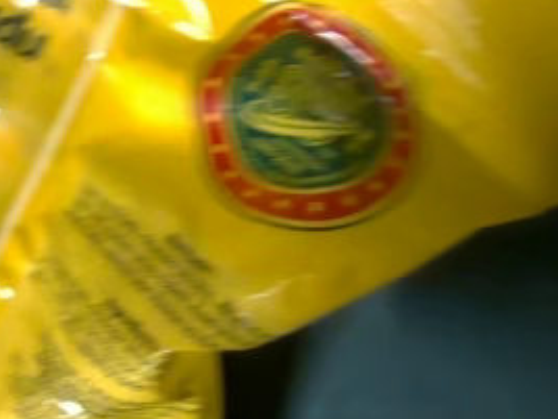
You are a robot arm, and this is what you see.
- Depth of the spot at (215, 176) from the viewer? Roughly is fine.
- 8cm
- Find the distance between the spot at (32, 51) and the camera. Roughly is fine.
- 9cm
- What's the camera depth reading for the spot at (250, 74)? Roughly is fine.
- 8cm
